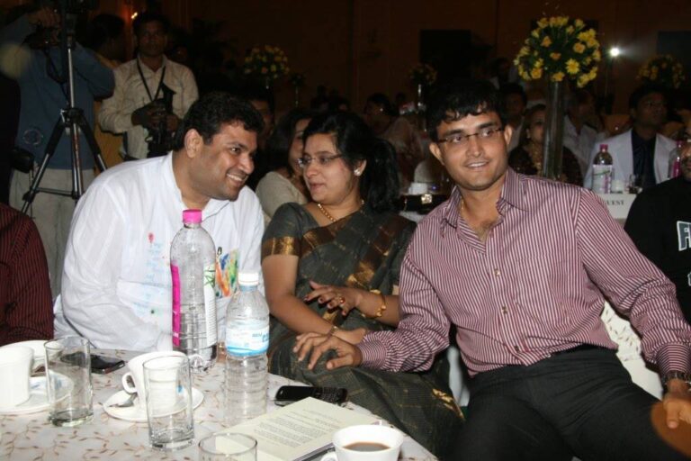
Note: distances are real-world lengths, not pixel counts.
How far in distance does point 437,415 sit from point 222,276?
0.79 m

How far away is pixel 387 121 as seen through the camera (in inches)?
285

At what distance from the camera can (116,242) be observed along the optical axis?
2.00 m

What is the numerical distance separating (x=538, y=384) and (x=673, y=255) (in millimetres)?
863

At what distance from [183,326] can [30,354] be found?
384 millimetres

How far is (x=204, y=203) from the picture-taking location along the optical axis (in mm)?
2197

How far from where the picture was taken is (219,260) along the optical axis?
84.0 inches

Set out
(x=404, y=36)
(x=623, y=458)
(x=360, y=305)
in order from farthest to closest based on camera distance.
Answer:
(x=404, y=36), (x=360, y=305), (x=623, y=458)

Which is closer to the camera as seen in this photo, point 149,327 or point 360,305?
point 149,327

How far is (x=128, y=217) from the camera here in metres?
2.03

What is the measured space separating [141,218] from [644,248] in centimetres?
169

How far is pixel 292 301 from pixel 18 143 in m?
2.40

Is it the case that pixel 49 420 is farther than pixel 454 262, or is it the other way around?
pixel 454 262

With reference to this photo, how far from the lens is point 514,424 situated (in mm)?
1650

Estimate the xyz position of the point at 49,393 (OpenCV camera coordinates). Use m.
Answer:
(-0.53, 0.29, 1.20)

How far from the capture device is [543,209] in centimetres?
188

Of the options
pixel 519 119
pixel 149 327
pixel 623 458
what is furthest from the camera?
pixel 519 119

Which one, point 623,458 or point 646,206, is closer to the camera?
point 623,458

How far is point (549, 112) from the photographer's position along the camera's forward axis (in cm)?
346

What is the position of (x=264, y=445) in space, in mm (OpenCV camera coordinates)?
(-134, 354, 1096)

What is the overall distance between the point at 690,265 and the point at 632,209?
0.27 meters

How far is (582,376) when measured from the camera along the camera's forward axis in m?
1.77

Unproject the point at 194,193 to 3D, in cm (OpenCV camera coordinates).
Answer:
(-49, -12, 216)
